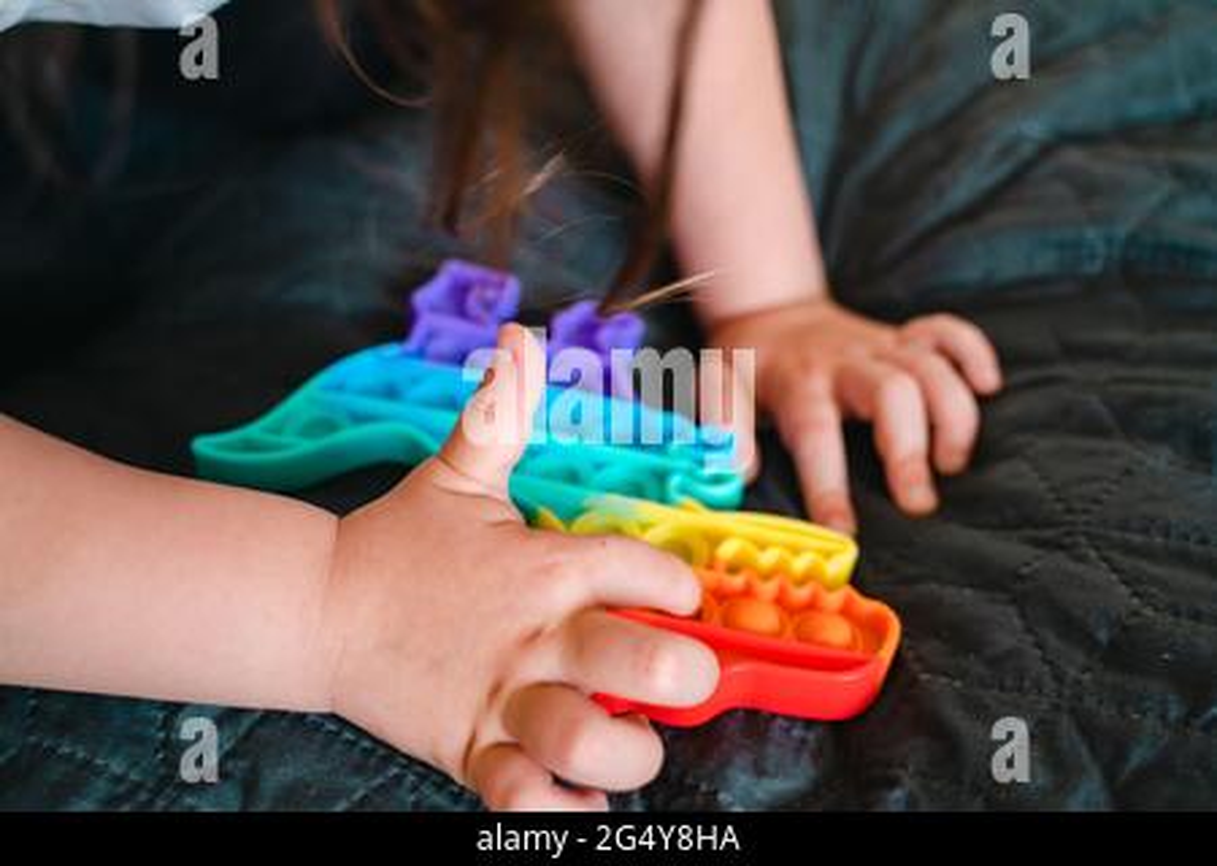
Find the depth of the silicone fidget toy at x=431, y=409. (in millimeters) It's 547 mm away.
